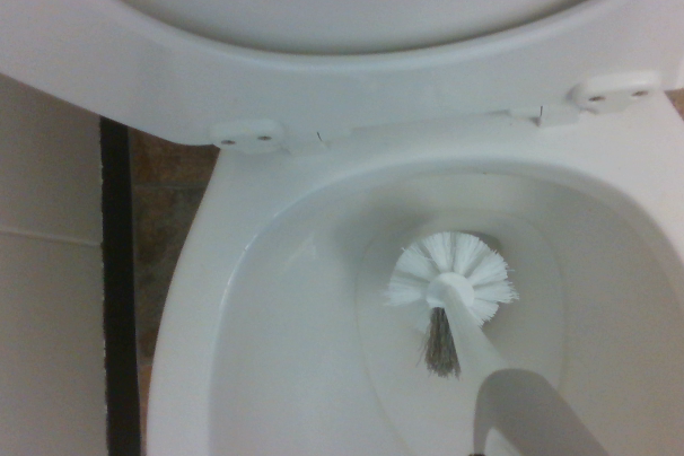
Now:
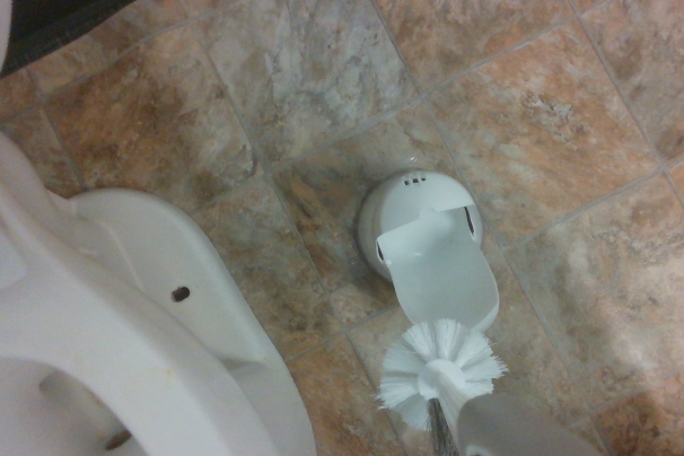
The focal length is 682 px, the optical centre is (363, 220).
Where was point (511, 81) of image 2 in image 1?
out of view
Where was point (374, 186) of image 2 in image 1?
out of view
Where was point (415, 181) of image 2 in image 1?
out of view
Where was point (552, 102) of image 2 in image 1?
out of view
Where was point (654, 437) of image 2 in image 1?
out of view
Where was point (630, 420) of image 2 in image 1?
out of view
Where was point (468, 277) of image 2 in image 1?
out of view
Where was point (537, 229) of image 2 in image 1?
out of view
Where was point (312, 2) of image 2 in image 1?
out of view
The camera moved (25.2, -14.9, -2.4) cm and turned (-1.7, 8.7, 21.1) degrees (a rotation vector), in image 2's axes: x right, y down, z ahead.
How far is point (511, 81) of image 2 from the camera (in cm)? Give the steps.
Match in image 1: out of view, so can't triangulate
Estimated depth ~ 77.5 cm
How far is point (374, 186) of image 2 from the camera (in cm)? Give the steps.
Match in image 1: out of view, so can't triangulate
Estimated depth ~ 77.3 cm
